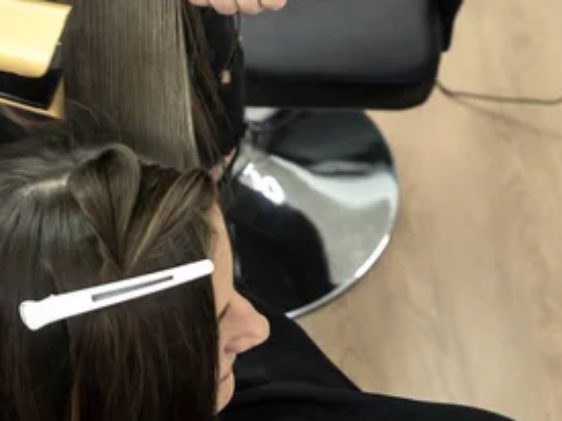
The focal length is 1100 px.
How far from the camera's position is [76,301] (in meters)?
0.61

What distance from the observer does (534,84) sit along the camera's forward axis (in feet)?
6.28

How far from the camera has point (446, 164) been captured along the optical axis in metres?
1.80

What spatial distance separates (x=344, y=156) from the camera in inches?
69.3

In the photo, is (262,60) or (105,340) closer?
(105,340)

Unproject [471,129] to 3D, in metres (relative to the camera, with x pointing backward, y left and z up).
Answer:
(-1.85, -0.31, 0.13)

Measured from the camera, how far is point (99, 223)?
0.63 metres

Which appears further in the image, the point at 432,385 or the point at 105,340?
the point at 432,385

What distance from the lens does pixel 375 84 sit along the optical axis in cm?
126

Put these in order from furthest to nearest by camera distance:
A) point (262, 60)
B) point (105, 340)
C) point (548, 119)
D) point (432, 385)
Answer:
1. point (548, 119)
2. point (432, 385)
3. point (262, 60)
4. point (105, 340)

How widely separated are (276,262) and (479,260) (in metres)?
0.30

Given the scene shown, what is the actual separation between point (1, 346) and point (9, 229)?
7 cm

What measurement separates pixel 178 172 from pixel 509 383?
996mm

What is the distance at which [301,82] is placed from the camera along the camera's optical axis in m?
1.26

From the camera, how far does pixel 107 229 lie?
25.0 inches

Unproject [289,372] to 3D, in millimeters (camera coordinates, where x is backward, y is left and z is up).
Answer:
(-1117, -8, -164)

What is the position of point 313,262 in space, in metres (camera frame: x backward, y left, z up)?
(-1.66, -0.05, -0.08)

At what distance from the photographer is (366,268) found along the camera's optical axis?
166 centimetres

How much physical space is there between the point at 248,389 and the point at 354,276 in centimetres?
62

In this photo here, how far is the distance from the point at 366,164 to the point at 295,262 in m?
0.22

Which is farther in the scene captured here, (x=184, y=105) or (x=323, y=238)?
(x=323, y=238)

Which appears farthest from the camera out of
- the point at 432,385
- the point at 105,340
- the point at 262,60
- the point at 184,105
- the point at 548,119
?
the point at 548,119

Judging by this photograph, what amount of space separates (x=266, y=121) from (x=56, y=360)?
3.69 feet
